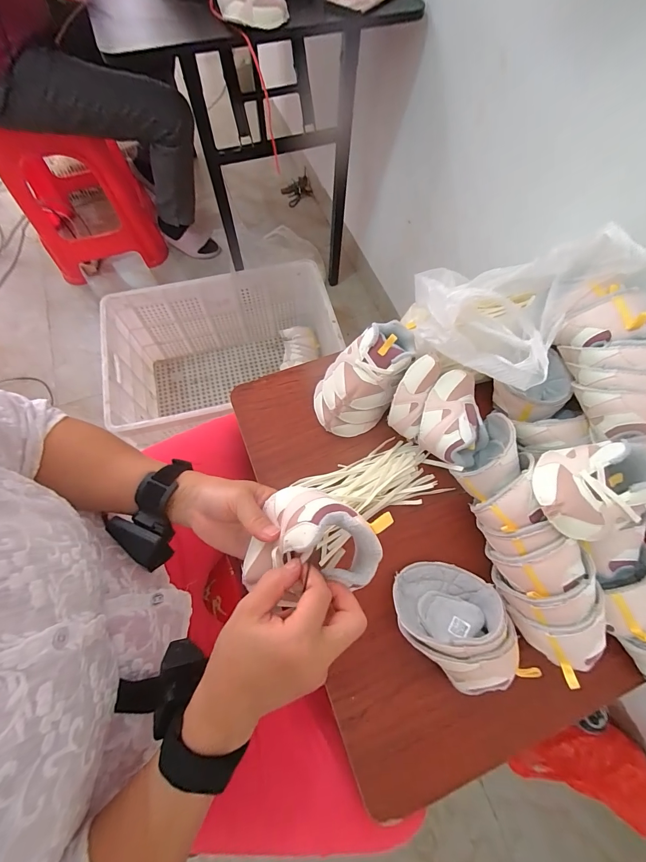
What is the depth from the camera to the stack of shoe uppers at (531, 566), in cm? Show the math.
Edge pixels: (480, 425), (597, 660)
True size across the view ≈ 32.6 cm
Size in pixels = √((597 - 480)² + (660 - 425)²) = 263 px
Focal length ≈ 350 px
Depth = focal length · true size / size in pixels = 350 · 32.6 / 263 = 43.4 cm
